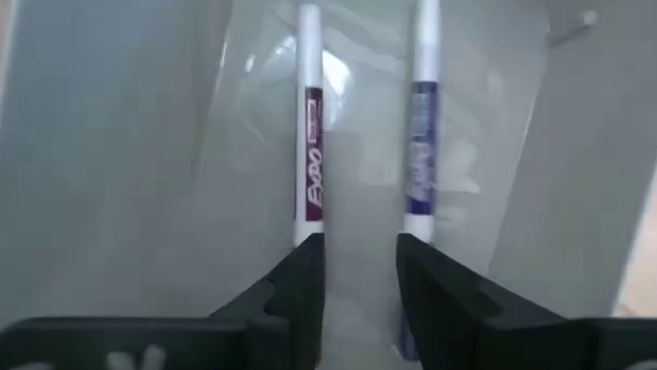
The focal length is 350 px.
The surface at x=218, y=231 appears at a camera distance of 14.1 centimetres.
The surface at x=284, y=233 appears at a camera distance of 14.1 centimetres.
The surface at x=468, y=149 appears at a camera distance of 13.7 centimetres.
